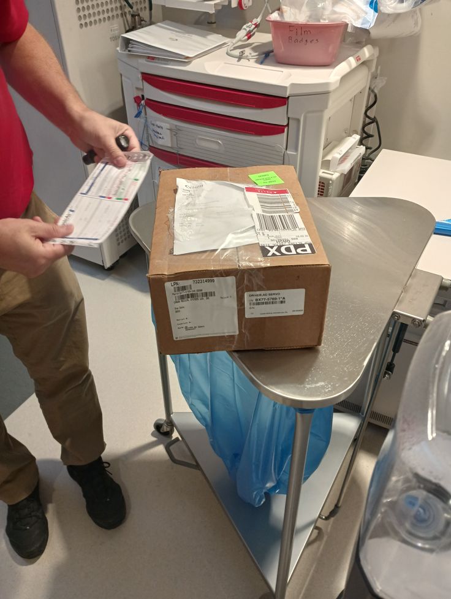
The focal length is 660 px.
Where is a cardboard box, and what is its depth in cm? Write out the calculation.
Pixel: (235, 282)
Edges: (151, 254), (325, 309)
Size in the image = sqrt((325 - 151)^2 + (309 - 254)^2) = 182 px
Real size: about 32.1 cm
Distance = focal length * real size / size in the image = 660 * 32.1 / 182 = 116.4 cm
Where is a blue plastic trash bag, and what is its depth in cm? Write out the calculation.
Pixel: (247, 425)
Edges: (179, 356), (304, 479)
Size in the image = sqrt((304 - 179)^2 + (479 - 356)^2) = 175 px
Real size: about 39.9 cm
Distance = focal length * real size / size in the image = 660 * 39.9 / 175 = 150.5 cm
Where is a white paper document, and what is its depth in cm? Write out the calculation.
Pixel: (172, 40)
Edges: (121, 40), (228, 41)
Size in the image = sqrt((228 - 121)^2 + (41 - 40)^2) = 107 px
Real size: about 33.1 cm
Distance = focal length * real size / size in the image = 660 * 33.1 / 107 = 204.2 cm
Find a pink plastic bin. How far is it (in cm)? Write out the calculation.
Pixel: (306, 41)
Edges: (272, 41), (339, 43)
Size in the image = sqrt((339 - 272)^2 + (43 - 41)^2) = 67 px
Real size: about 18.5 cm
Distance = focal length * real size / size in the image = 660 * 18.5 / 67 = 182.2 cm
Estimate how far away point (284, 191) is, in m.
1.280
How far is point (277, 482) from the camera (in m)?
1.532
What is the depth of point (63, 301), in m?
1.565
